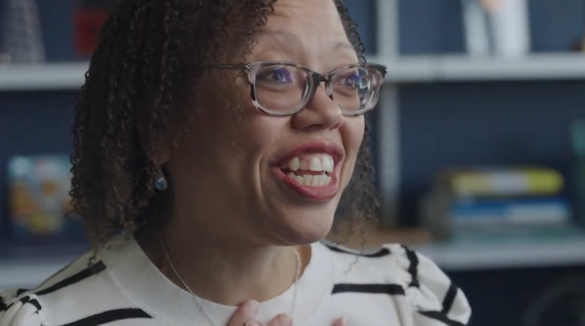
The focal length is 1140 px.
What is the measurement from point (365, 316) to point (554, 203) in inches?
72.4

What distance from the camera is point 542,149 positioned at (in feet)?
10.2

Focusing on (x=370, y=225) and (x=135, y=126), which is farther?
(x=370, y=225)

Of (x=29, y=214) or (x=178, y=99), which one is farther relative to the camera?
(x=29, y=214)

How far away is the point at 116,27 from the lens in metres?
1.06

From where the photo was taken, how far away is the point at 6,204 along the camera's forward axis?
2864 millimetres

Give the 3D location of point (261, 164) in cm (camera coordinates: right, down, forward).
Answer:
(-3, 0, 99)

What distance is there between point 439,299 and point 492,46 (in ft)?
6.00

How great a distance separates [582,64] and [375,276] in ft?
5.82

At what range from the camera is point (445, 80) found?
2.99 meters

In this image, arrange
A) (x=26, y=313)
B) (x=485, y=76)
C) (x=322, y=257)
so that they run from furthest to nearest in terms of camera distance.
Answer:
(x=485, y=76), (x=322, y=257), (x=26, y=313)

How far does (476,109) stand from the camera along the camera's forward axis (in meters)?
3.06

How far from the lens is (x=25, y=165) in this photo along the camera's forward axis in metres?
2.82

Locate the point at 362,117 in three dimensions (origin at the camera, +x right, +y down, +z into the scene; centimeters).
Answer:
(7, -4, 106)

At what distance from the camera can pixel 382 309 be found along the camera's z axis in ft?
3.69

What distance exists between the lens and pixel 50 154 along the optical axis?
2.87 metres

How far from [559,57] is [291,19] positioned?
1882mm

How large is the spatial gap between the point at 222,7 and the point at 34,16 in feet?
6.18

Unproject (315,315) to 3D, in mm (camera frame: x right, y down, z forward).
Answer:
(22, 145, 1084)

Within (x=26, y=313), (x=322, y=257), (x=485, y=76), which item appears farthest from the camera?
(x=485, y=76)

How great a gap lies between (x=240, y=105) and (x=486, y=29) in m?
2.05

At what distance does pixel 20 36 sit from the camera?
2.72 m

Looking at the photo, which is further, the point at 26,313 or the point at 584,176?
the point at 584,176
